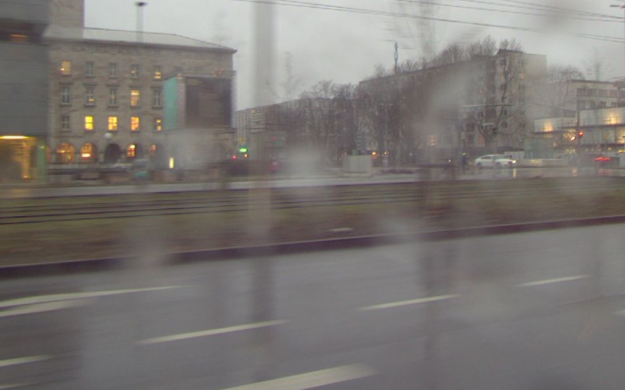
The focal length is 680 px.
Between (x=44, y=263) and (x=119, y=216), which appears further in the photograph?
(x=119, y=216)

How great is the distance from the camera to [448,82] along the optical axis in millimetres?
27936

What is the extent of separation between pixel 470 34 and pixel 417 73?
4.24 feet

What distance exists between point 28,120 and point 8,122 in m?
0.99

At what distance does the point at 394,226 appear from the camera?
11.5 metres

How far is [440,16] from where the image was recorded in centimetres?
1302

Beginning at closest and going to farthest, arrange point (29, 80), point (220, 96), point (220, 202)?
point (220, 202) → point (220, 96) → point (29, 80)

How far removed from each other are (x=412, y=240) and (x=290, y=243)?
2120 millimetres

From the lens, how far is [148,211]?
581 inches

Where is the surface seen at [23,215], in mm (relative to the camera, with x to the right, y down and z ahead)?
(-6079, 390, 14500)

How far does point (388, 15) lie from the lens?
504 inches

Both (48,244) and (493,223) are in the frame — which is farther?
(493,223)

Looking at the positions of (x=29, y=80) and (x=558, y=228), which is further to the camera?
(x=29, y=80)

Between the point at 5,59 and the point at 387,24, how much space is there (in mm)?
29874

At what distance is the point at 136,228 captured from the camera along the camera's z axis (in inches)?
462

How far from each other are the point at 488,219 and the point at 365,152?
32273 millimetres

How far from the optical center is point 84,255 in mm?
8644

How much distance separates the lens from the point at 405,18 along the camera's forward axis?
13093mm

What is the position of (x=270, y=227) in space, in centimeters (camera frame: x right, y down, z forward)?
(-73, 53, 1192)

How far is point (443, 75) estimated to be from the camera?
1099 inches

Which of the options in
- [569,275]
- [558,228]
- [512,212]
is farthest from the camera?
[512,212]

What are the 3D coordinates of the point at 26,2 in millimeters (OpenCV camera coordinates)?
(-15627, -10142, 36734)

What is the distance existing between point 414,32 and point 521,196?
6197 mm
